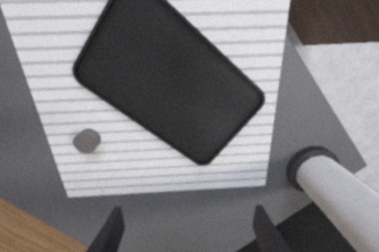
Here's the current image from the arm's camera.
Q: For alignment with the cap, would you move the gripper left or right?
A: left
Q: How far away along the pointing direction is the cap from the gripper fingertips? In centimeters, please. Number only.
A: 23.5
